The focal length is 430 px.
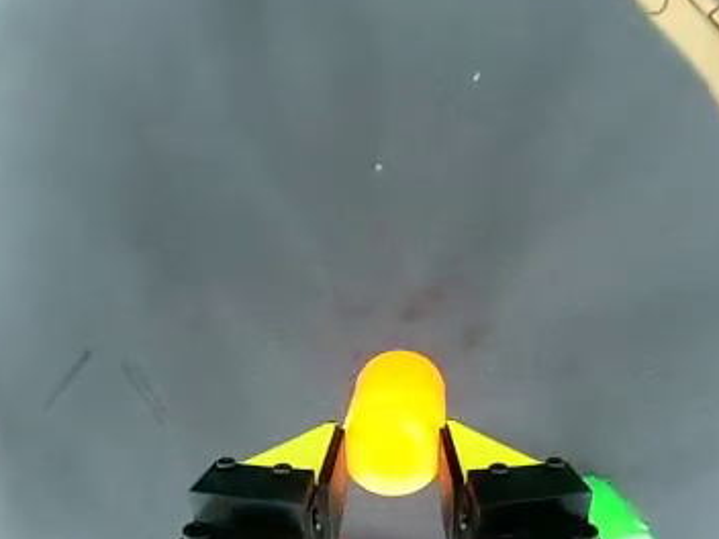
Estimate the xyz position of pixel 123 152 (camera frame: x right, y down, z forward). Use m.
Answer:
(-0.121, -0.059, 0.191)

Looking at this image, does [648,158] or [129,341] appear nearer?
[648,158]

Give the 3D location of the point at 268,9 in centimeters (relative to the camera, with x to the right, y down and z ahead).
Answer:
(-4.8, -12.8, 18.3)

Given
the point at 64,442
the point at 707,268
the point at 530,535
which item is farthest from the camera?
the point at 64,442

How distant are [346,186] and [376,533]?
0.162 m

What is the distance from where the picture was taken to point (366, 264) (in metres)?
0.179

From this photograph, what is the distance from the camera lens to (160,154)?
189 mm

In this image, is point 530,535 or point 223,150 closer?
point 530,535

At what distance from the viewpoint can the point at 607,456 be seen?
0.168 meters

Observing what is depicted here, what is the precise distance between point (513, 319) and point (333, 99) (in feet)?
0.403

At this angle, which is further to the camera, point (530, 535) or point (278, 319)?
point (278, 319)

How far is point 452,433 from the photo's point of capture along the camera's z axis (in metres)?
0.103

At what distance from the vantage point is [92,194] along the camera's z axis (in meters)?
0.193

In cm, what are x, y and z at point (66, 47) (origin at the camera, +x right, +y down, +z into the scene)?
(-18.8, -13.6, 19.8)

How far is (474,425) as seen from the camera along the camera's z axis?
0.175 m

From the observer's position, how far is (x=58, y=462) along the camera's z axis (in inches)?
7.81

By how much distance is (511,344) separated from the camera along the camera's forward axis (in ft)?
0.567

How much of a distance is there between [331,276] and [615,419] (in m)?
0.147

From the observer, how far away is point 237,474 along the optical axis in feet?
0.268

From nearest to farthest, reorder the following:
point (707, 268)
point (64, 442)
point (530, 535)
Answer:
point (530, 535) → point (707, 268) → point (64, 442)

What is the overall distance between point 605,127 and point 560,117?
0.023 metres

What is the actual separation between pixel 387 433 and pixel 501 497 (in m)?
0.040

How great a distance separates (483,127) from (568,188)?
46 mm
